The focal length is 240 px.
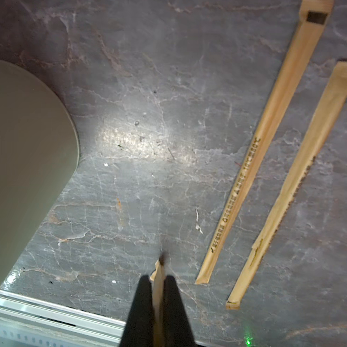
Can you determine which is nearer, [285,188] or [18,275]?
[285,188]

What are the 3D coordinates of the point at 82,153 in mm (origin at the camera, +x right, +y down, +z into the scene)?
(-71, -15, 181)

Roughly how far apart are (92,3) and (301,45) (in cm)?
11.7

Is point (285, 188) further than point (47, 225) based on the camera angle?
No

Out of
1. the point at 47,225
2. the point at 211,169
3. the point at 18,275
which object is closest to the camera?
the point at 211,169

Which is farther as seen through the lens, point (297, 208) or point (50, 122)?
point (297, 208)

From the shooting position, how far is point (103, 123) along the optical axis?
166mm

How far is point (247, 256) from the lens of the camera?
0.757 ft

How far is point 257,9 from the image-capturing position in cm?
12.4

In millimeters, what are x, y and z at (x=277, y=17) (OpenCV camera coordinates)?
(56, -78, 126)

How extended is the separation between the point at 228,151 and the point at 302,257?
0.126 m

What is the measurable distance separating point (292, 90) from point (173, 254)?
16.9cm

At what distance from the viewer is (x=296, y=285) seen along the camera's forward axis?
0.249 m

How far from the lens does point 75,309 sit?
314mm

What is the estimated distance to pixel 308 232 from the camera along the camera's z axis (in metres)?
0.209

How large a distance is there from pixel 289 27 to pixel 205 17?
46mm

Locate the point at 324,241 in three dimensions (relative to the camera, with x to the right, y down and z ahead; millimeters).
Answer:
(128, 53, 214)

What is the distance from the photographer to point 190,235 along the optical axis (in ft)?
0.728

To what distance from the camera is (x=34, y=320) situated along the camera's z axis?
341mm

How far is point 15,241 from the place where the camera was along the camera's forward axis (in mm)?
116

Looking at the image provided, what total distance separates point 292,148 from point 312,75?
0.151ft

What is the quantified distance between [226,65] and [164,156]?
0.235ft

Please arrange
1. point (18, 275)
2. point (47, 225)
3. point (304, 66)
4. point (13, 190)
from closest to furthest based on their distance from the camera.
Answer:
point (13, 190) → point (304, 66) → point (47, 225) → point (18, 275)
